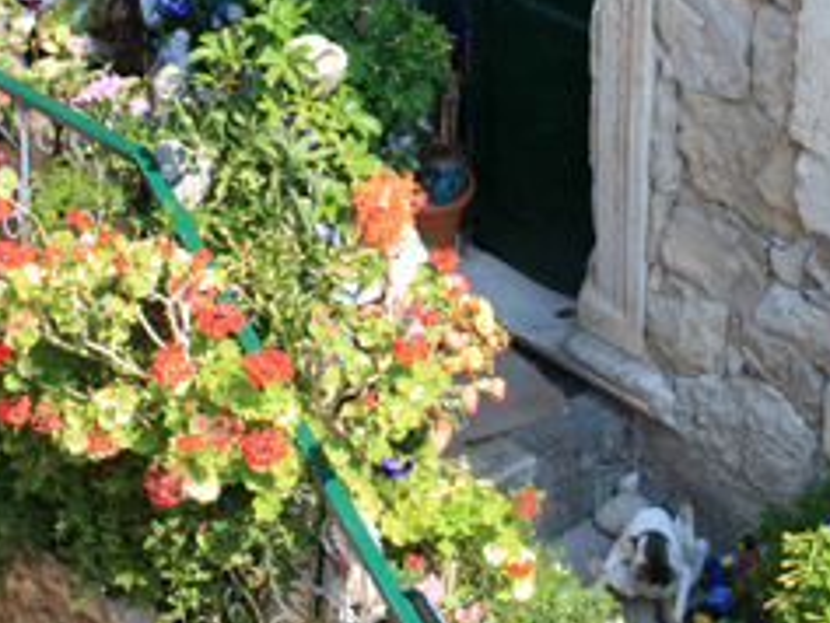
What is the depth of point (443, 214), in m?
6.160
